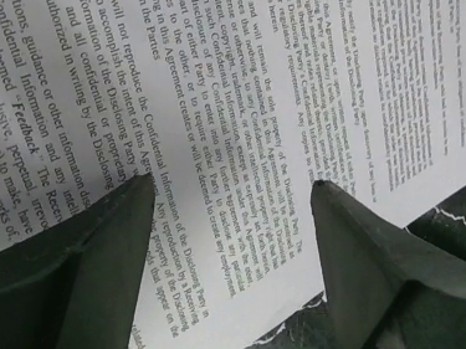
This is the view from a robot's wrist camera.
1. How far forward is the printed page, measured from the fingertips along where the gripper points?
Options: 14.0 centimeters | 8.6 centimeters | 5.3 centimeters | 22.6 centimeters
5.3 centimeters
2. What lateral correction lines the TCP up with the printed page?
0.4 centimeters to the right.
